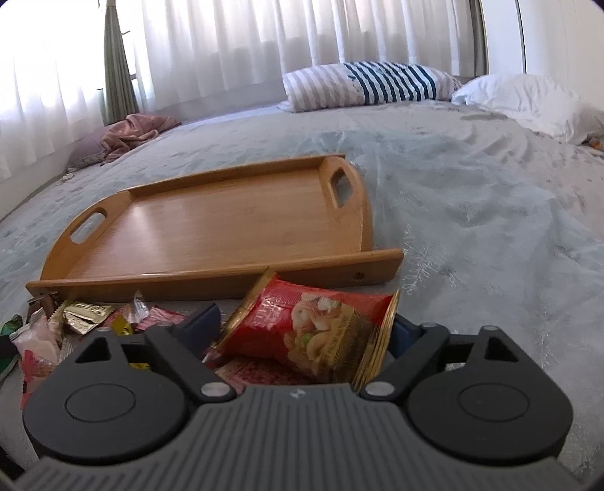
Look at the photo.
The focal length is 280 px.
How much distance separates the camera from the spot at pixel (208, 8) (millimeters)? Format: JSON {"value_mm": 1188}
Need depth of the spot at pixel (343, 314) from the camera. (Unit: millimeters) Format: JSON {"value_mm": 126}
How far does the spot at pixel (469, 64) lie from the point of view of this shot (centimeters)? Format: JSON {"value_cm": 129.6}
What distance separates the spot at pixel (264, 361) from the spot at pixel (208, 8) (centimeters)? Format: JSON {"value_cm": 187.0}
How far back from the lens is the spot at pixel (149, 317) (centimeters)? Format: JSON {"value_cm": 16.7}
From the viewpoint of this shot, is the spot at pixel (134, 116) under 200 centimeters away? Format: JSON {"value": true}
